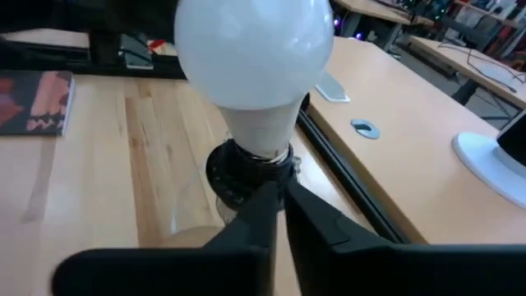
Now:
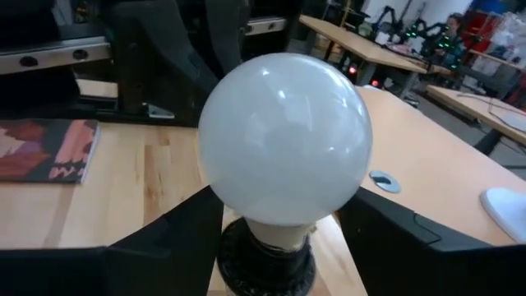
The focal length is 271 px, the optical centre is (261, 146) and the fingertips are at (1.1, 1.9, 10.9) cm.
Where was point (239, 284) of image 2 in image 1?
[229, 193]
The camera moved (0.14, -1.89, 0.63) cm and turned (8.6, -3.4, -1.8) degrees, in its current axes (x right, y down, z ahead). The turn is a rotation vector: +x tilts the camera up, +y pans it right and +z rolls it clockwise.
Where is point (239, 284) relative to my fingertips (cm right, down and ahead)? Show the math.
Same point in image 1: (229, 193)
Lens distortion: small
Without the rotation = (229, 193) rotated by (-8.6, 3.4, 1.8) degrees = (242, 235)
Parallax in y = 235 - 284 = -49 px
Pixels from centre = 235 - 146 = 89 px
Depth = (focal length * move down - pixels from centre * move ahead) / parallax = (271 * (-1.89) - 89 * 0.63) / (-49) = (-512.19 - 56.07) / (-49) = -568.26 / (-49) = 11.6 cm
Right of the camera = (x - centre x) * depth / focal length = (239 - 261) * 11.6 / 271 = -0.9 cm
Down from the camera = (y - centre y) * depth / focal length = (284 - 146) * 11.6 / 271 = 5.9 cm
Offset = (right, down, depth) - fingertips = (-0.9, 5.9, 11.6) - (1.1, 1.9, 10.9) = (-2.0, 4.0, 0.7) cm
Between the fingers? no
